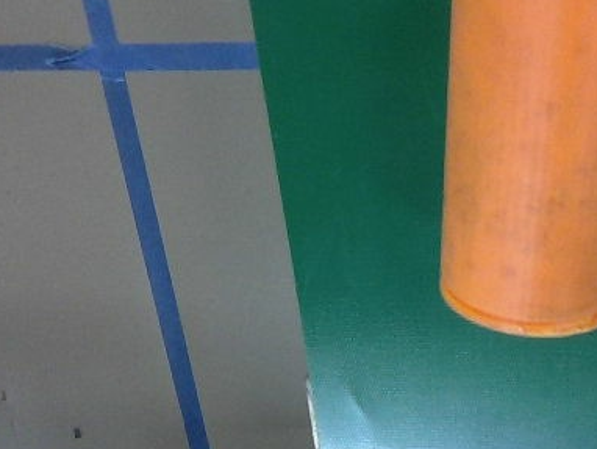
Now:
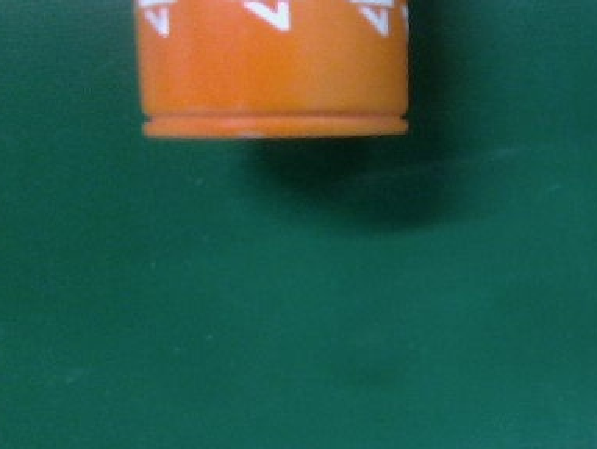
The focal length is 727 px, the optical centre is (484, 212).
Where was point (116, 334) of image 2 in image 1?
[405, 163]
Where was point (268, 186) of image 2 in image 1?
hidden
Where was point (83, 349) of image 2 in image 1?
[378, 173]
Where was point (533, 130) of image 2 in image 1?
out of view
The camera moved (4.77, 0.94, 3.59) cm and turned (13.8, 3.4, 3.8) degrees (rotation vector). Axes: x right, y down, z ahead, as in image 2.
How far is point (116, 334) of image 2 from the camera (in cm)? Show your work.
In image 1: (405, 163)
Lens distortion: small
Corrected for the turn = (405, 163) rotated by (-13.8, -3.4, -3.8) degrees = (362, 347)
Shift in x = 362 - 116 = 246 px
Pixels from centre = 362 - 484 = -122 px
Depth = (focal length × move right - pixels from centre × move ahead) / shift = (727 × 4.77 - (-122) × 3.59) / 246 = (3467.79 - (-437.98)) / 246 = 3905.77 / 246 = 15.9 cm
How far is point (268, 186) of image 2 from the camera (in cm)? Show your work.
In image 1: hidden, so can't triangulate
Estimated depth ≈ 15.2 cm
